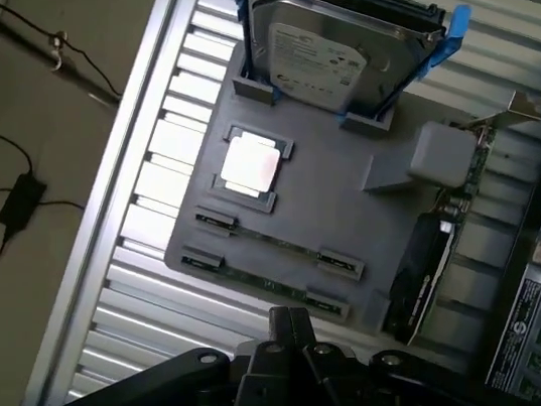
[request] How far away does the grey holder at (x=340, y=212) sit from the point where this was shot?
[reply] approximately 0.340 m
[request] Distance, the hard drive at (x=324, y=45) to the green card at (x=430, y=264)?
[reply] approximately 0.156 m
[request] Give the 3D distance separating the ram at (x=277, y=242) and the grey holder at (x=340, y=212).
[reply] approximately 0.059 m
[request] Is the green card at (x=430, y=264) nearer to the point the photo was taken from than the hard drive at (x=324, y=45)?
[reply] no
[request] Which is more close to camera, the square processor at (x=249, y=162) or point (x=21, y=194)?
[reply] the square processor at (x=249, y=162)
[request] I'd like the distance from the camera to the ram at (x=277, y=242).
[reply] approximately 0.338 m
